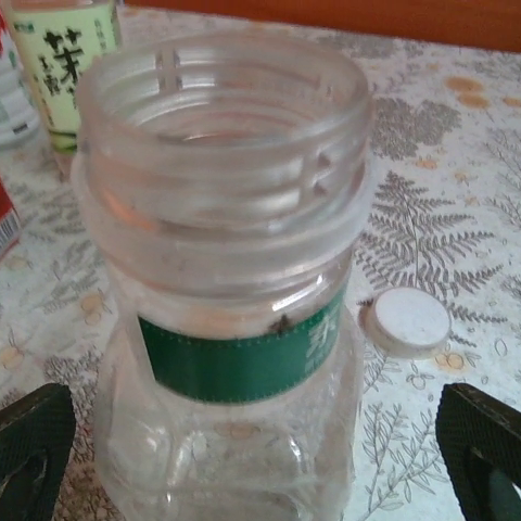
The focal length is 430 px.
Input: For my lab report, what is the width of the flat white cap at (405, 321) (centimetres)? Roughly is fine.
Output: Just about 4 cm.
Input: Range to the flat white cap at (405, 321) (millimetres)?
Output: Looks like 208 mm.
